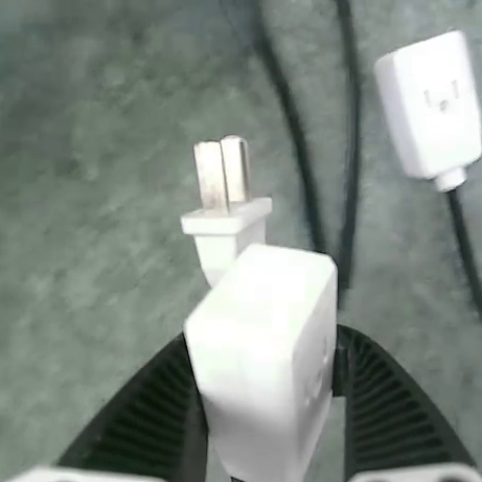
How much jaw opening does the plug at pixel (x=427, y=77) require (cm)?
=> 3.5 cm.
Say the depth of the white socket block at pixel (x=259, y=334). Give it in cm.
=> 9.7 cm.
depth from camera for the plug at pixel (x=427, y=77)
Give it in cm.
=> 17.4 cm.
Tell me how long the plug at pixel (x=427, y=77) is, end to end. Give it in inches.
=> 2.2 in.
